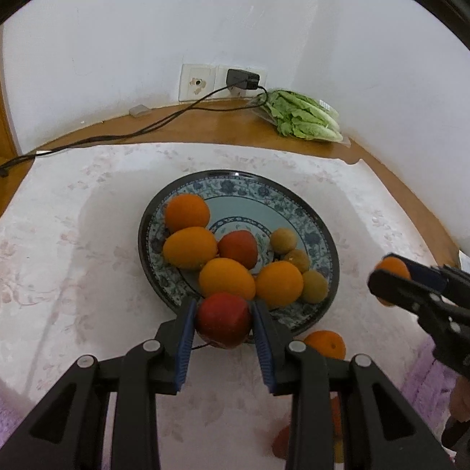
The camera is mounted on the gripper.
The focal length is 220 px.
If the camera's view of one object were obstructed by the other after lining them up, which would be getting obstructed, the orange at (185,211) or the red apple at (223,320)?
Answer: the orange
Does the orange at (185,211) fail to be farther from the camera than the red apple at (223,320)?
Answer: no
